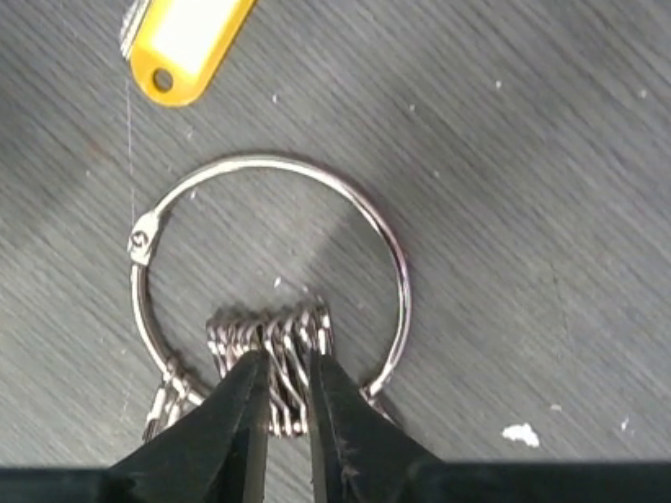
<question>Work out how far the point at (115, 368) is from the camera's viewpoint.</question>
<answer>Estimated at 202 mm.</answer>
<question>Work out how far the point at (582, 262) is from the camera's viewpoint.</question>
<answer>Estimated at 169 mm.</answer>
<question>Work out how far the point at (172, 170) is from the camera's viewpoint.</question>
<answer>Estimated at 180 mm.</answer>
<question>Work out how far the point at (536, 203) is from the camera's viewpoint.</question>
<answer>Estimated at 167 mm.</answer>
<question>Work out how far the point at (461, 12) is from the camera's viewpoint.</question>
<answer>Estimated at 157 mm.</answer>
<question>Work out how far the point at (266, 116) is from the camera's viewpoint.</question>
<answer>Estimated at 172 mm.</answer>
<question>What depth does the camera see the point at (110, 252) at?</question>
<answer>191 mm from the camera.</answer>
<question>distance the point at (536, 203) and the point at (110, 252)</question>
<answer>Straight line: 122 mm.</answer>
